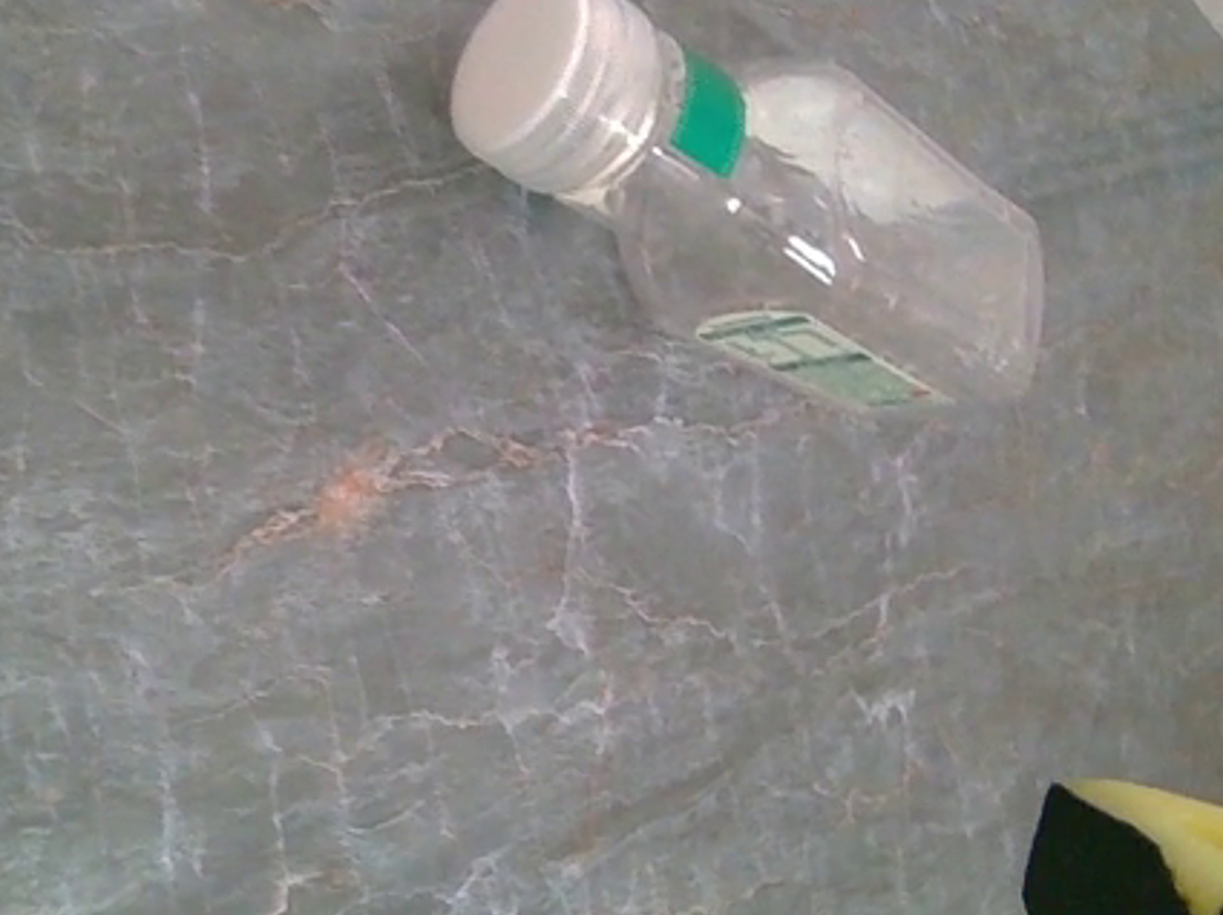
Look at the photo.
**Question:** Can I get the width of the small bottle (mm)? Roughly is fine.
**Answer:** 65 mm

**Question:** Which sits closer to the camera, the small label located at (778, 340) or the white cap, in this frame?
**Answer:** The white cap

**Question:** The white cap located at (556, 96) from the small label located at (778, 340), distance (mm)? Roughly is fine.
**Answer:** 91 mm

